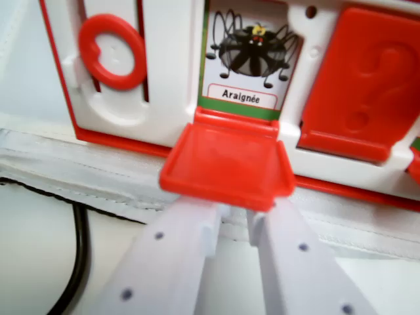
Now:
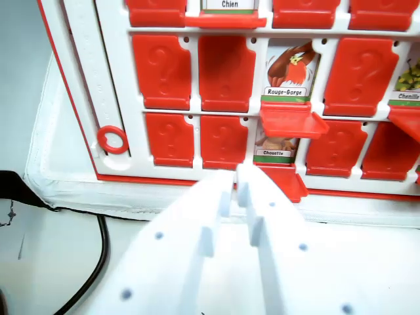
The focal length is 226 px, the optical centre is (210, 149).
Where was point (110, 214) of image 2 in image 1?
[95, 206]
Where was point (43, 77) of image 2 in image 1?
out of view
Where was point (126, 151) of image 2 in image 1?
[139, 87]
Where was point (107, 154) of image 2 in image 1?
[98, 88]
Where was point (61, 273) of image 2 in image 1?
[5, 288]
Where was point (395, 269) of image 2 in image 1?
out of view
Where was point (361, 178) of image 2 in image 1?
out of view
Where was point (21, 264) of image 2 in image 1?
out of view
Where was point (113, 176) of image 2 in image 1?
[105, 136]
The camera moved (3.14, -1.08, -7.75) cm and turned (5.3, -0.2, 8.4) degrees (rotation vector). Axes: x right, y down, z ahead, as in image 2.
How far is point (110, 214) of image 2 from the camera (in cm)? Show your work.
Match in image 1: (95, 206)
Lens distortion: small
Corrected for the turn = (95, 206) rotated by (-5.3, 0.2, -8.4) degrees = (104, 246)
Disparity in y = 246 − 214 = 32 px
Pixels from centre = 246 − 149 = 97 px
Depth = (focal length × move down − pixels from centre × move ahead) / disparity = (226 × (-1.08) − 97 × (-7.75)) / 32 = (-244.08 − (-751.75)) / 32 = 507.67 / 32 = 15.9 cm
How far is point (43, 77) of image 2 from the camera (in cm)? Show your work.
Match in image 1: out of view, so can't triangulate
Depth by eye ≈ 19.2 cm
